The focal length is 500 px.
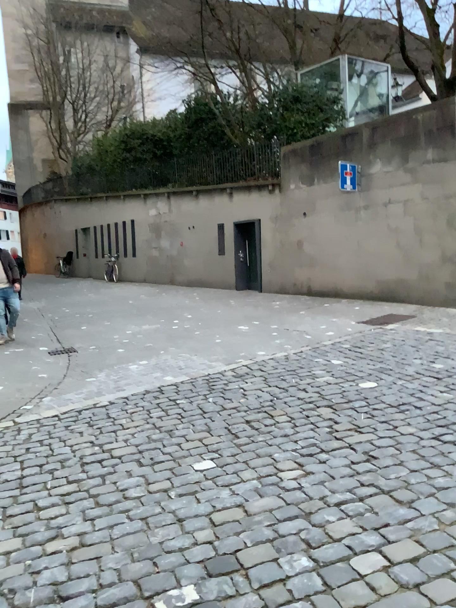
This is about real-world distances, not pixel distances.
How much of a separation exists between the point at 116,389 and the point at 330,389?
2.02m

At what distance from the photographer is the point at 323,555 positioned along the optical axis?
205cm

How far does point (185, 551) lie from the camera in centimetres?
217

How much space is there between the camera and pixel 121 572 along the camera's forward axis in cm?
206

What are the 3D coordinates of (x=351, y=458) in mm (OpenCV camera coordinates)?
(734, 950, 2969)

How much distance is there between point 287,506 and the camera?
247 cm

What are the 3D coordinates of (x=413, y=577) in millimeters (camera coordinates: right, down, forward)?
(695, 1044, 1879)

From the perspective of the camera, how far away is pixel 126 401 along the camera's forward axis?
4.53 meters

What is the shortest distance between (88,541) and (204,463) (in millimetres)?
939

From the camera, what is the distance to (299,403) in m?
4.10

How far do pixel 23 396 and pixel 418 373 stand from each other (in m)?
3.75

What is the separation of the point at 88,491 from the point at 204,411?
56.3 inches

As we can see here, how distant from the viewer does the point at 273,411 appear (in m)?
4.00

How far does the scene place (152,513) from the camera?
2539mm

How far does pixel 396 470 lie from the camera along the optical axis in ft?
9.05

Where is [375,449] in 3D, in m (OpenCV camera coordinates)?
(0.91, 0.93, 3.08)
